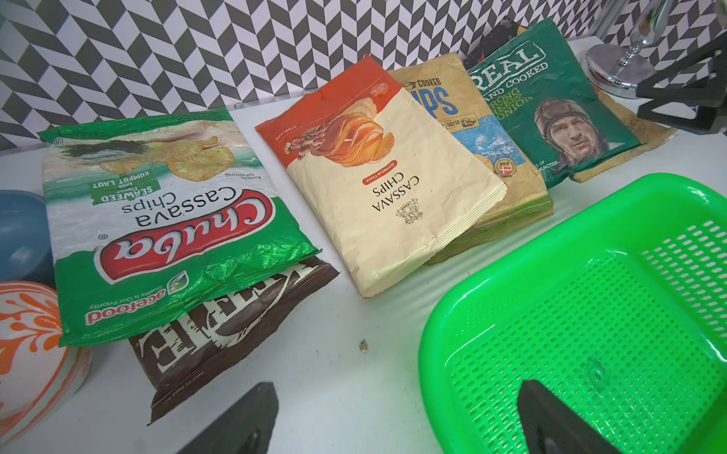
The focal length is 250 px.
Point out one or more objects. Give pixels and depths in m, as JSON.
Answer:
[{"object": "brown Kettle bag", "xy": [220, 338], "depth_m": 0.223}]

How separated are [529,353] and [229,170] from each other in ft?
1.289

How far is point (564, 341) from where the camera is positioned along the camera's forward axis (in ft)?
0.927

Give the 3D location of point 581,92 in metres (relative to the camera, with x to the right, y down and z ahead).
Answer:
(0.310, -0.221, 0.402)

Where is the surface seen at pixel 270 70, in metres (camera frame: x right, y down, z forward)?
(-0.175, -0.249, 0.395)

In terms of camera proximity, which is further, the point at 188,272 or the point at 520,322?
the point at 520,322

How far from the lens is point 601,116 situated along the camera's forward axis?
0.384 m

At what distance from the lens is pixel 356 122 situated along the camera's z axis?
0.352 m

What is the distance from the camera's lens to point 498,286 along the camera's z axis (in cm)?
21.5

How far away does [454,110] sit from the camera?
385 millimetres

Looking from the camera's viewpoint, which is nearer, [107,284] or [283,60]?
[107,284]

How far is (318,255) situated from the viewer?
305 millimetres

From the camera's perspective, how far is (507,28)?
0.488 m

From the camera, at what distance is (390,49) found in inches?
17.72

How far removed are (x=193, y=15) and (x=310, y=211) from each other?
0.883 ft

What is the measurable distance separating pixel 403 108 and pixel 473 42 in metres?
0.296

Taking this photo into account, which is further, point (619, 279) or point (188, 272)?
point (619, 279)

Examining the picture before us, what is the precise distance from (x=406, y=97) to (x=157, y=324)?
14.32 inches
